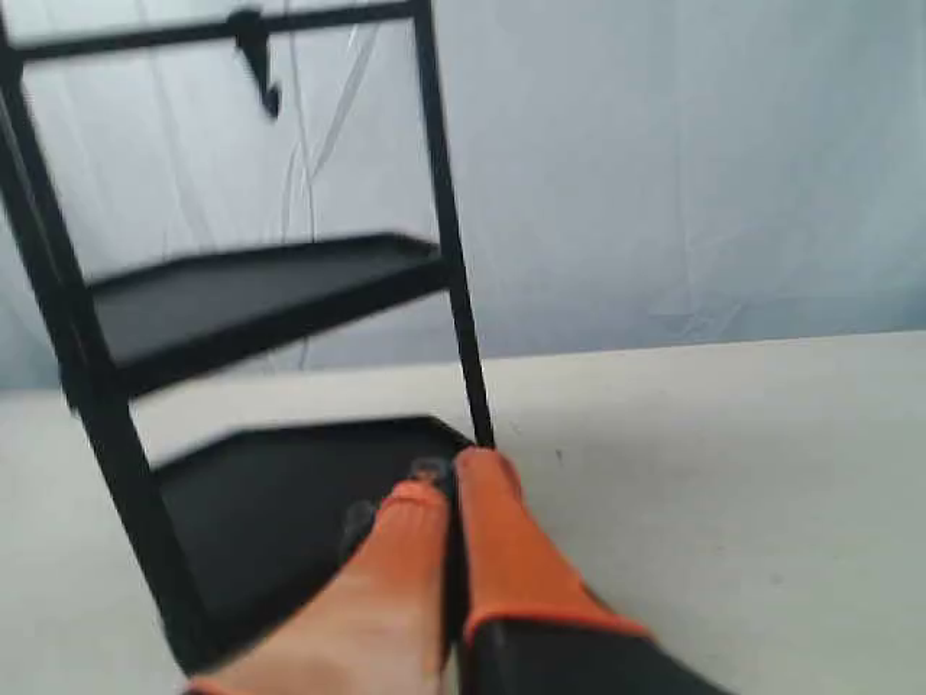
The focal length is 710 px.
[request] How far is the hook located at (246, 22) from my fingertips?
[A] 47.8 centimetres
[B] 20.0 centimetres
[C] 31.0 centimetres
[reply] [C]
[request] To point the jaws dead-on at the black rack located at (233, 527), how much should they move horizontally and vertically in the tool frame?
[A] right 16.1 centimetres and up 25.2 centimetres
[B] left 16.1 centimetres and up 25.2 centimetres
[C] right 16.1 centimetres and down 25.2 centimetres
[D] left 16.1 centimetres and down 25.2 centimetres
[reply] [D]
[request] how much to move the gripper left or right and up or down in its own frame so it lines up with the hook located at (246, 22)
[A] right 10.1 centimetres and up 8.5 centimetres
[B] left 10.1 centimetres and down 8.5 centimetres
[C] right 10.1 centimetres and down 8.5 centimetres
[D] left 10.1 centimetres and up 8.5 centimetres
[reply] [D]
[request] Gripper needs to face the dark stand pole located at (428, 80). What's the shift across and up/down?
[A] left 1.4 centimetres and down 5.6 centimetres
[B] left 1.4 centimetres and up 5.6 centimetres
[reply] [B]
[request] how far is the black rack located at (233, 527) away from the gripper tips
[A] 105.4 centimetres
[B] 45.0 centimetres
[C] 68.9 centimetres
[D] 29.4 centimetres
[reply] [B]
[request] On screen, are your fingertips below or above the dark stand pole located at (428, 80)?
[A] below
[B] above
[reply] [A]
